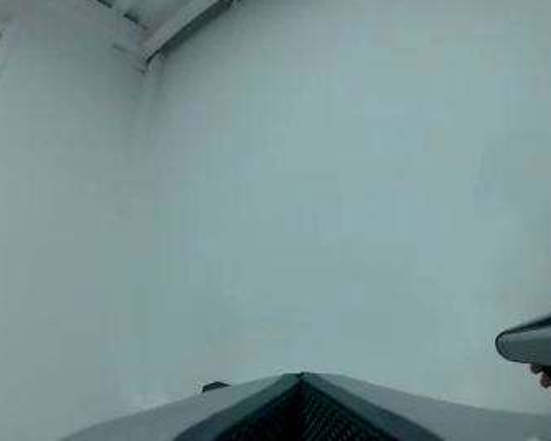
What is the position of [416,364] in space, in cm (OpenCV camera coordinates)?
(38.1, 38.0, 53.9)

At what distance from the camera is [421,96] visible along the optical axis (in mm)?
654

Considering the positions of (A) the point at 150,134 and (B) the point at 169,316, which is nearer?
(B) the point at 169,316

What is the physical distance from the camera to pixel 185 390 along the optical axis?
3.318 feet

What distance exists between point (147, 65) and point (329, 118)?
5.284ft

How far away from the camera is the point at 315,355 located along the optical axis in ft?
2.324

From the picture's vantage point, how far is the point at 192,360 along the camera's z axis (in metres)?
1.008

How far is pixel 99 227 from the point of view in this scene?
1.245 metres

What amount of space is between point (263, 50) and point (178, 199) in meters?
0.809

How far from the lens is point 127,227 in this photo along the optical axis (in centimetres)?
139.8

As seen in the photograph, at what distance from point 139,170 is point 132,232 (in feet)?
1.217

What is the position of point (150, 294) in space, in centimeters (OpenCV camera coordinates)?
(-69.0, 39.3, 125.2)

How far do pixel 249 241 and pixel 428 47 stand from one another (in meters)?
0.916

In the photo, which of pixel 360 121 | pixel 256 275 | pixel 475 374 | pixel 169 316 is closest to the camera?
pixel 475 374

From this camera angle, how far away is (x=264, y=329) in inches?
32.70

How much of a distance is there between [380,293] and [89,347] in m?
1.419

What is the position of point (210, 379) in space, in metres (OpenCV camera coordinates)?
(-0.294, 0.681, 0.934)

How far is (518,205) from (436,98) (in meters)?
0.382

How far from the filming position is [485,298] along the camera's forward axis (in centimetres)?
48.0

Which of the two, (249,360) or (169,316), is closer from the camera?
(249,360)

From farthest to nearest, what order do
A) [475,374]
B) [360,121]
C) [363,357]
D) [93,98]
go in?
[93,98] > [360,121] > [363,357] > [475,374]

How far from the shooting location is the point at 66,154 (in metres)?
1.148

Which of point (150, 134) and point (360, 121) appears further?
point (150, 134)
